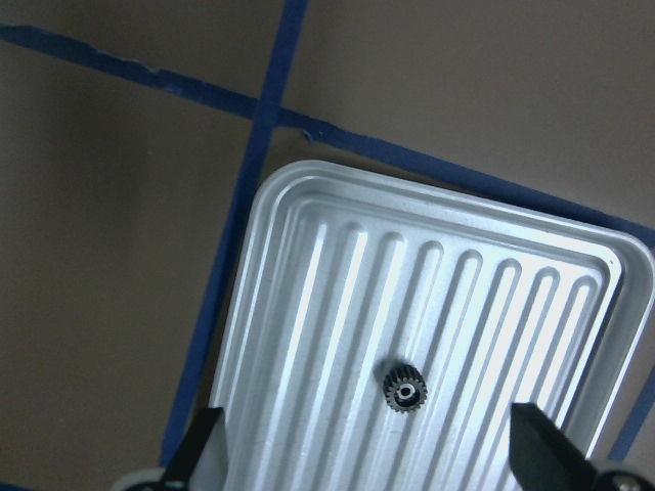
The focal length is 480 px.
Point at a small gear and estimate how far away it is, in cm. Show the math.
Position in the image: (405, 391)
Edge pixels: (397, 368), (411, 410)
Size in the image = √((411 − 397)² + (410 − 368)²) = 44 px
True size ≈ 2.2 cm
Depth = focal length × true size / size in the image = 480 × 2.2 / 44 = 24.0 cm
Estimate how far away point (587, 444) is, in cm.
25.5
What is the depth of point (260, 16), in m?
0.212
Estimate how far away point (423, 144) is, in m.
0.226
